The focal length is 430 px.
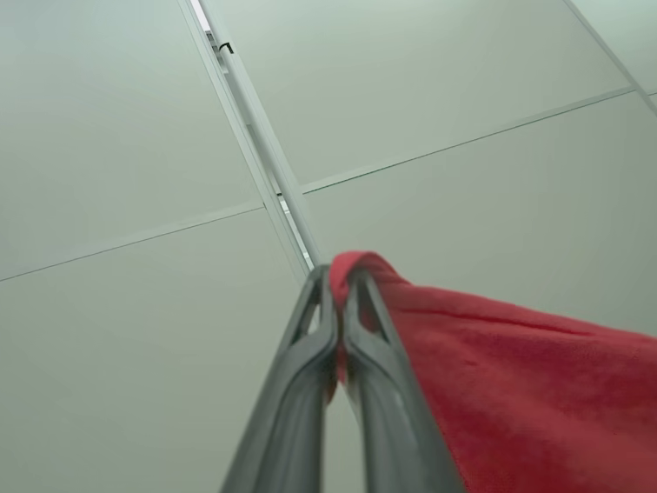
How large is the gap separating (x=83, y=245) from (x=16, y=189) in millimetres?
156

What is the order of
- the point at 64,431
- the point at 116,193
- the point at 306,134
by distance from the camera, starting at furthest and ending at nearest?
the point at 306,134 > the point at 116,193 > the point at 64,431

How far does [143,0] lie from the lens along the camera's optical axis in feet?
3.050

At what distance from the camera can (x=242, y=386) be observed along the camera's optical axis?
0.680m

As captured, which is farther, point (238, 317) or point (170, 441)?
point (238, 317)

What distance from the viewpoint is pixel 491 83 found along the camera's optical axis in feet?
3.410

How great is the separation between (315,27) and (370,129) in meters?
0.300

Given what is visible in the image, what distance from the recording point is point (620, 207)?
963 millimetres

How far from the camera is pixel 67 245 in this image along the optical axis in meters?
0.707

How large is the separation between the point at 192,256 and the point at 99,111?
1.120 ft

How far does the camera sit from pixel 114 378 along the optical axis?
2.134 ft

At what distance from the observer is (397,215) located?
33.66 inches

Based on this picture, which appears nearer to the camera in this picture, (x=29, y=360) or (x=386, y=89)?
(x=29, y=360)

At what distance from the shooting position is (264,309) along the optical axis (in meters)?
0.730

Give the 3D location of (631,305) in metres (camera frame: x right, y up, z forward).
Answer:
(0.657, -0.128, 0.877)

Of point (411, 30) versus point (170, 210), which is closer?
point (170, 210)

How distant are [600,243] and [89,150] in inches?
42.10

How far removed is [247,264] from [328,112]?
0.384 m

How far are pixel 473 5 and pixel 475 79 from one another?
26.9 centimetres

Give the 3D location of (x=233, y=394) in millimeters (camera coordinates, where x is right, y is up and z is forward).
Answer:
(-148, -232, 674)

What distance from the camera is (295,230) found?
796 millimetres

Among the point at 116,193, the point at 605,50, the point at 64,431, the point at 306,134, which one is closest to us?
the point at 64,431

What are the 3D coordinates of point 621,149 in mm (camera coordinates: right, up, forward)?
(713, 236, 981)
